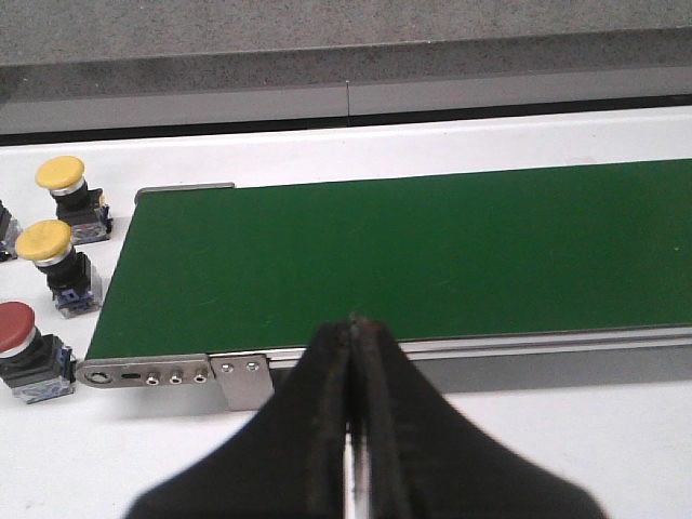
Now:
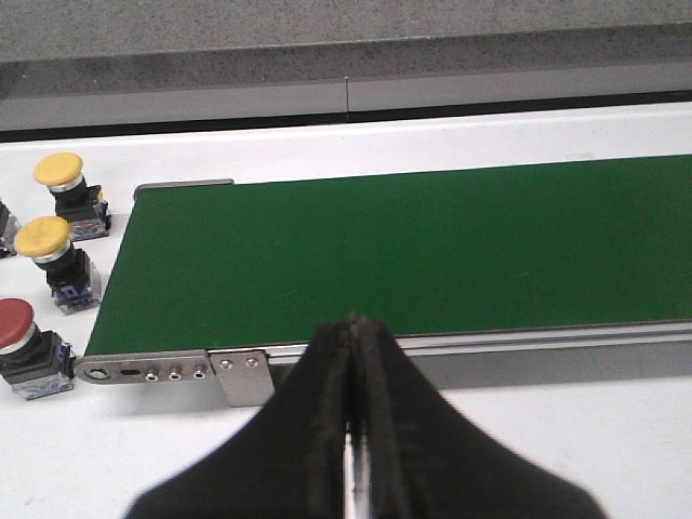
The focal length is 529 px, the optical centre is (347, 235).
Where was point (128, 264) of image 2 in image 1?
[129, 267]
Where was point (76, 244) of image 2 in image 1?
[77, 248]
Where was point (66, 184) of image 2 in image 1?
[67, 187]
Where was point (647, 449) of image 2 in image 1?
[647, 453]
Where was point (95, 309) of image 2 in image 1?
[96, 313]
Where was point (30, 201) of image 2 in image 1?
[32, 205]
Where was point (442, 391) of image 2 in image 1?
[443, 394]
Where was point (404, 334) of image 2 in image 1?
[407, 338]
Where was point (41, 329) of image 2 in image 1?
[42, 332]
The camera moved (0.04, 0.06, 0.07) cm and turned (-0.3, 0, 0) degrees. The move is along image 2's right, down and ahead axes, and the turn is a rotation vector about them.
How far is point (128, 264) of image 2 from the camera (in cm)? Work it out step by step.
In image 1: (129, 267)
Lens distortion: small
Corrected for the turn = (129, 267) rotated by (0.3, 0, 0) degrees = (129, 264)
Shift in x = 129 - 128 = 1 px, too small to triangulate
Depth: about 37.0 cm
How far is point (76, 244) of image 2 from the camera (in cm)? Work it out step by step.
In image 1: (77, 248)
Lens distortion: small
Corrected for the turn = (77, 248) rotated by (0.3, 0, 0) degrees = (77, 245)
Shift in x = 77 - 76 = 1 px, too small to triangulate
Depth: about 47.6 cm
